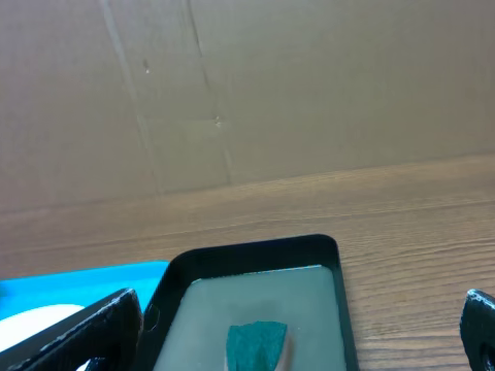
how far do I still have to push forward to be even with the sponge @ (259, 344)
12 cm
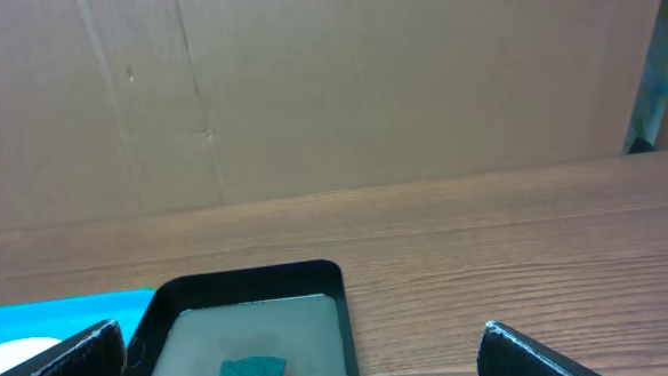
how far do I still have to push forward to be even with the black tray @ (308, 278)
24 cm
